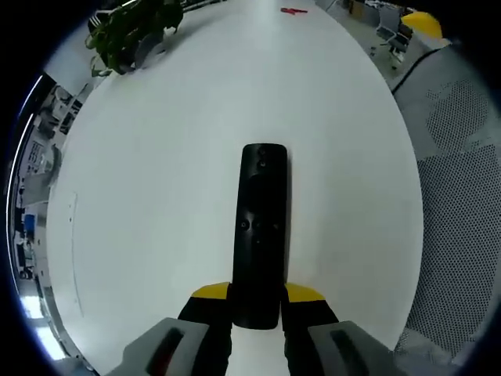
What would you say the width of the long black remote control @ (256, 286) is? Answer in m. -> 0.035 metres
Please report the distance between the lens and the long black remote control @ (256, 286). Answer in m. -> 0.106 metres
